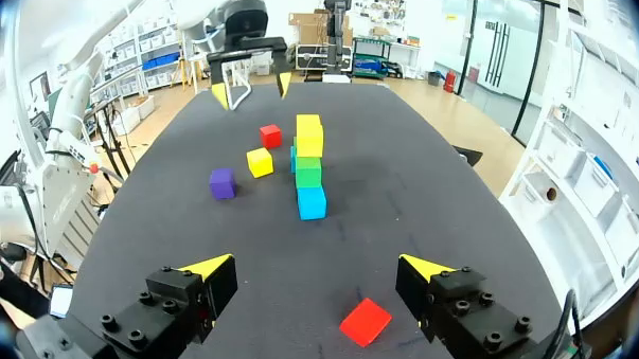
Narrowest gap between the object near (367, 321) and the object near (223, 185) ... 212 mm
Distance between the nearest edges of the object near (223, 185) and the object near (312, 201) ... 90 mm
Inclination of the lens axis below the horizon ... 40°
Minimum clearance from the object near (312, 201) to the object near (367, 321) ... 121 mm
